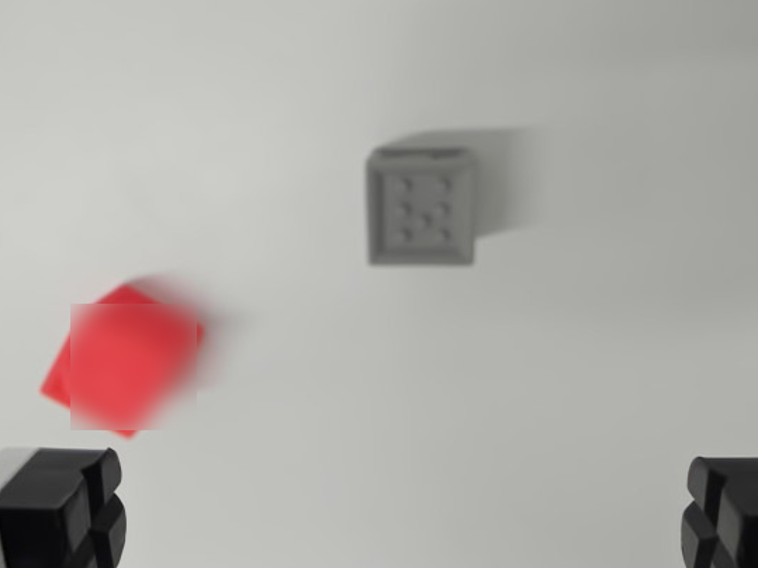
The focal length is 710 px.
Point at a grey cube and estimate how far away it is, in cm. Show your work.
Position in the image: (418, 187)
Opposite edges: (369, 205), (473, 205)
Span in pixels = 473 − 369 = 104 px
Real span ≈ 5.2 cm
Distance from the camera = focal length × real span ÷ span in pixels = 710 × 5.2 ÷ 104 = 35.5 cm
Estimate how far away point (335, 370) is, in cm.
43.9
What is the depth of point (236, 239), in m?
0.42
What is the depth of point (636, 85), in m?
0.39
